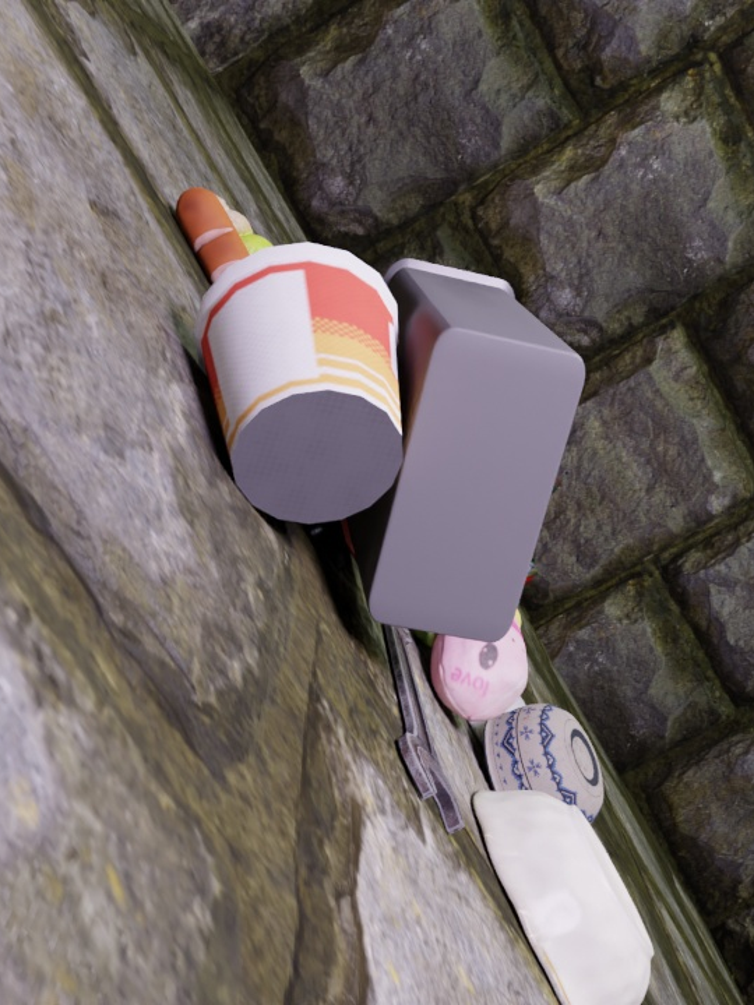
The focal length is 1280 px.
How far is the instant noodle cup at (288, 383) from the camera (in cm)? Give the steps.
Endpoints: (302, 242), (302, 524)
Real size: about 16.2 cm
Size in the image = 524 - 242 = 282 px
Distance = focal length * real size / size in the image = 1280 * 16.2 / 282 = 73.5 cm
